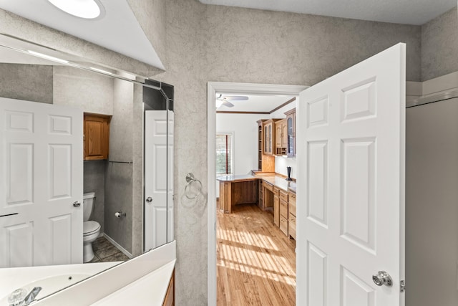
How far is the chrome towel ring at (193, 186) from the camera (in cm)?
158.7
